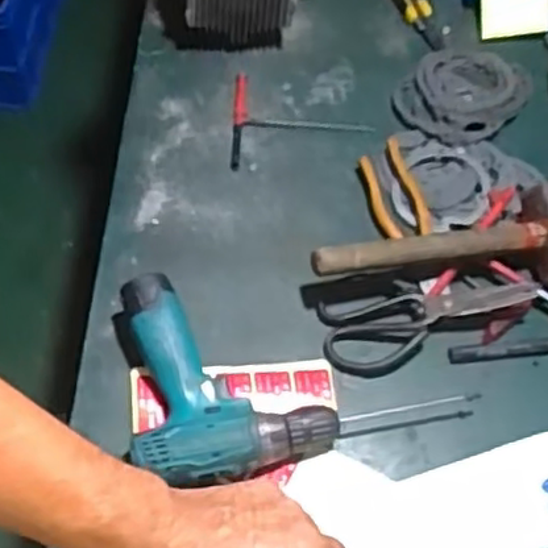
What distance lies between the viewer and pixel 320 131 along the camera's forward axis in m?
0.95

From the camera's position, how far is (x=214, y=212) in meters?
0.88

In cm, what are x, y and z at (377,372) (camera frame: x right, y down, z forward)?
(9.8, 9.6, 79.4)

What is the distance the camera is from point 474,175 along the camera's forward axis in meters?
0.91

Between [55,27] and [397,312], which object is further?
[55,27]

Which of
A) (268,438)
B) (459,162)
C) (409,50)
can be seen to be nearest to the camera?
(268,438)

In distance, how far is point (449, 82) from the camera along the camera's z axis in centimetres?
99.0

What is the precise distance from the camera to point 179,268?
84.1 centimetres

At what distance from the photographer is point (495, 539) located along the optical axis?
0.72m

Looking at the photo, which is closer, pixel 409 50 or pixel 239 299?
pixel 239 299

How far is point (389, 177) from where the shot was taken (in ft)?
2.99

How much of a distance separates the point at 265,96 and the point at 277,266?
227 mm

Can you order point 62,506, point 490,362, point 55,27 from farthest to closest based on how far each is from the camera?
point 55,27
point 490,362
point 62,506

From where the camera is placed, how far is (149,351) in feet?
2.41

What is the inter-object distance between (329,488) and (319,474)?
0.01 m

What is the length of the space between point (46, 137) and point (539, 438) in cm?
136.3

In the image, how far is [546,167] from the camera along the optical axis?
3.081ft

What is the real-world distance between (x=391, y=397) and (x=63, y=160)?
3.967 feet

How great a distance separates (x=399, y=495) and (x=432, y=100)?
1.495 feet

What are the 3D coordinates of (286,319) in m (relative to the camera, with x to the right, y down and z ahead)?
(0.011, 0.047, 0.820)

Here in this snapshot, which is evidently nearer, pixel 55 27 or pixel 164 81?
pixel 164 81

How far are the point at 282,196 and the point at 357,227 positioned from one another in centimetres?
8.8

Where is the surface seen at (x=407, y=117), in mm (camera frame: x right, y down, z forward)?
(146, -171, 954)
